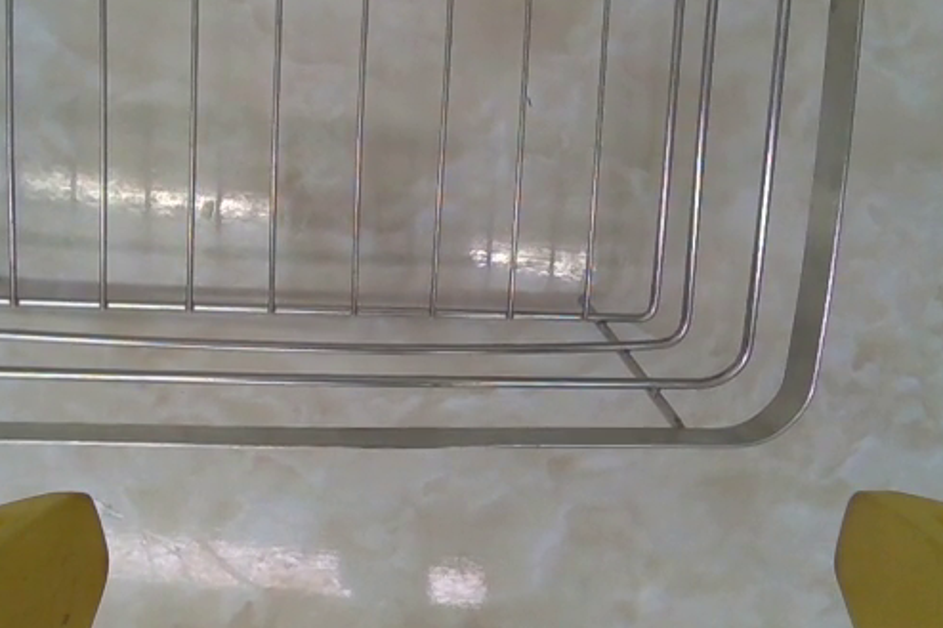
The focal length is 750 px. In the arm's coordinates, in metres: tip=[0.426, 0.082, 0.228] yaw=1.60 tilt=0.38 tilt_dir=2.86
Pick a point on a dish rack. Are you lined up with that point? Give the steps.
Dish rack: pixel (419, 275)
Where the gripper would land: (403, 288)
Gap right in the picture ≈ 0.006 m
Gap up in the picture ≈ 0.006 m
Picture right, in the arm's axes = (cos(yaw), sin(yaw)) = (cos(1.60), sin(1.60)) = (-0.029, 1.000)
Picture up, in the arm's axes = (-sin(yaw), cos(yaw)) = (-1.000, -0.029)
Move = gap right * picture right + gap up * picture up = 0.006 * (-0.029, 1.000) + 0.006 * (-1.000, -0.029) = (-0.006, 0.006) m
Goal = tip + move = (0.426, 0.082) + (-0.006, 0.006) = (0.420, 0.088) m
Distance to move = sqrt((-0.006)^2 + 0.006^2) = 0.008 m
Lined up (within 0.02 m)? 0.008 < 0.02, so yes
